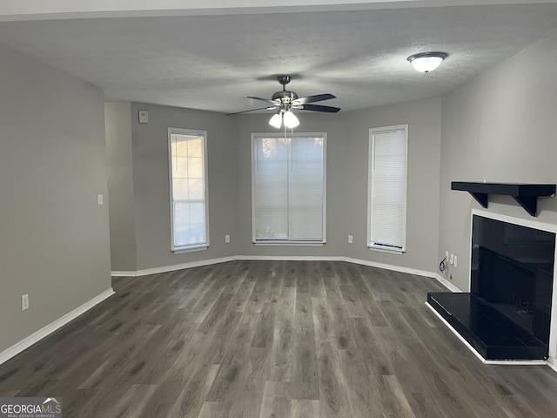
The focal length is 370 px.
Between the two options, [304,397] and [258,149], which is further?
[258,149]

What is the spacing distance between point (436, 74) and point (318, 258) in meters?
3.42

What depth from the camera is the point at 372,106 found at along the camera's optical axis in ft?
18.2

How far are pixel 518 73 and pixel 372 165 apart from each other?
8.75 feet

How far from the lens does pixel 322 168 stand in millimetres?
6070

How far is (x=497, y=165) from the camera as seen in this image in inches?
137

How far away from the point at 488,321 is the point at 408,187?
2399 mm

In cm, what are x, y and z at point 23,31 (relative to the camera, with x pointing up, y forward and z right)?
(124, 258, -180)

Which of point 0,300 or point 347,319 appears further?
point 347,319

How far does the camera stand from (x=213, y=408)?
2268 mm

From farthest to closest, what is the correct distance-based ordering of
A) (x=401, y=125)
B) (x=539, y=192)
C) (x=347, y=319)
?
(x=401, y=125) > (x=347, y=319) > (x=539, y=192)

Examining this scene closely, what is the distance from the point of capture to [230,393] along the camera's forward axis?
96.0 inches

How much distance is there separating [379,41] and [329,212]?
3574mm

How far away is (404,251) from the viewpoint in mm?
5367

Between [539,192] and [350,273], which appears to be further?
[350,273]

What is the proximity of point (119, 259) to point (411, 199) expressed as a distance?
14.0 ft

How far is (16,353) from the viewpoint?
2.96m

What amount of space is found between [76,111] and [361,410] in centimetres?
382

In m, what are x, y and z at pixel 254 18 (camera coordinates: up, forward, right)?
(1.23, 2.38, -0.16)

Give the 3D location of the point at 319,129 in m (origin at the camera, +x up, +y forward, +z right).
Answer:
(1.30, 6.00, 0.68)

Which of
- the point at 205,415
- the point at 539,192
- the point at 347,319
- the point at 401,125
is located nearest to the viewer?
the point at 205,415

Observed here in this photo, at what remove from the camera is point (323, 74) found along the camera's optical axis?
3.73m

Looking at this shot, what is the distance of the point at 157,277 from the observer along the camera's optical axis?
17.1ft
